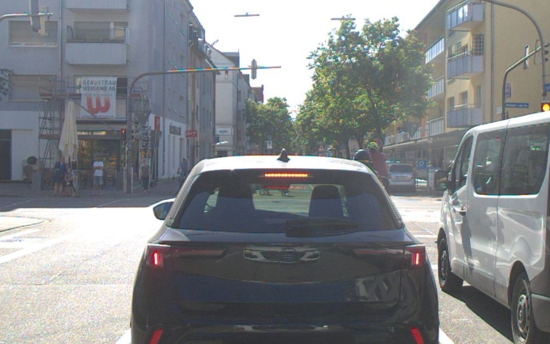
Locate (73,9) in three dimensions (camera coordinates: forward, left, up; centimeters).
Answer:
(4576, 1070, 825)

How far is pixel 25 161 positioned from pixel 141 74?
7.61 meters

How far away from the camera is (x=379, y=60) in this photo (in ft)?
180

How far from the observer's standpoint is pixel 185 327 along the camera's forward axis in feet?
15.1

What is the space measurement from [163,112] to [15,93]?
8.77 meters

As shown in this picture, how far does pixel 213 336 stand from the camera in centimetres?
456

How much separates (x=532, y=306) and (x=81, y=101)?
135 feet

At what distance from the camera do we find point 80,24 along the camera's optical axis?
47163 millimetres

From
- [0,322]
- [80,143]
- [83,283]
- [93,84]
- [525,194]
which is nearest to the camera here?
[525,194]

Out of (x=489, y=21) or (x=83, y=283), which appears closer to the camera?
(x=83, y=283)

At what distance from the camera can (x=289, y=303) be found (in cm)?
447

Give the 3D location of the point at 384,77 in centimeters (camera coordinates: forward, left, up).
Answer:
(5247, -674, 559)

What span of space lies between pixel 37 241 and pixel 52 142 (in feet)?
103

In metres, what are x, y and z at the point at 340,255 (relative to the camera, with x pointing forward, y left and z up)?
(4.48, -0.34, -0.42)

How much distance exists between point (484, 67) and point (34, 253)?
36.6m

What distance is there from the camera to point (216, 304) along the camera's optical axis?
15.4 feet

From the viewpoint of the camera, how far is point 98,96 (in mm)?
44564

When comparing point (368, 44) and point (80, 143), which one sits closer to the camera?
point (80, 143)

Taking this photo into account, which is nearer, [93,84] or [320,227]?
[320,227]

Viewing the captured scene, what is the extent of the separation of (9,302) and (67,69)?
39.0m

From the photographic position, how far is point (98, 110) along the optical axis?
44613 mm

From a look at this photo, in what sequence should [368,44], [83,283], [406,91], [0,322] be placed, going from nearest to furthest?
[0,322] < [83,283] < [406,91] < [368,44]

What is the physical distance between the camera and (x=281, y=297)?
4.52m
